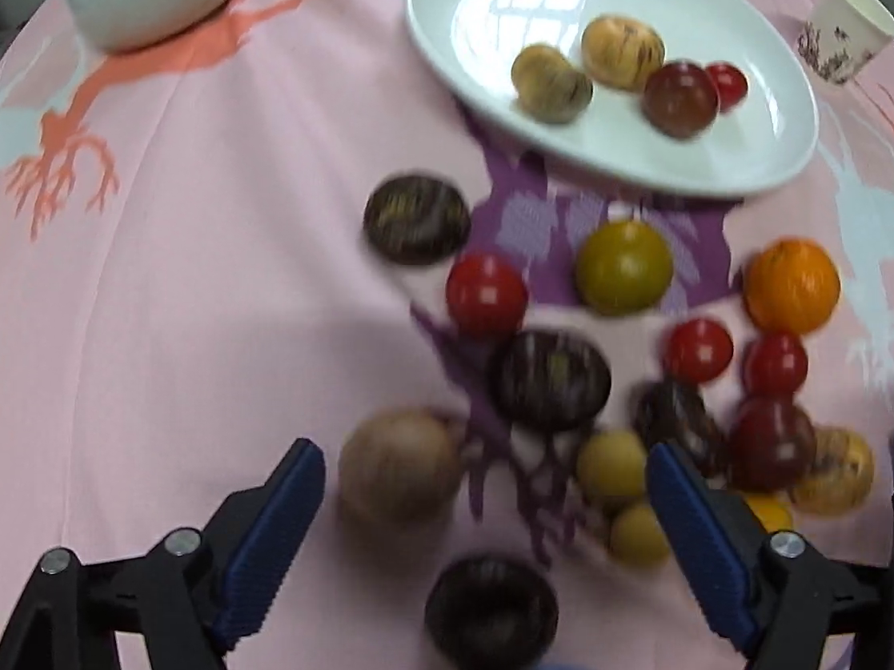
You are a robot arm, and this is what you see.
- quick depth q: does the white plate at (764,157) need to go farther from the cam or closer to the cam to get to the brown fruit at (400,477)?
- Closer
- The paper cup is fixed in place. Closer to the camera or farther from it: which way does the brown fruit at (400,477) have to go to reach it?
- Farther
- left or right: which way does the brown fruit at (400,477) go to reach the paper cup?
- Right
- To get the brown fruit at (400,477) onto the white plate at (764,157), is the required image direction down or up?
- Up
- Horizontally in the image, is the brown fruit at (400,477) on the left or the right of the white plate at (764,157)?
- Left
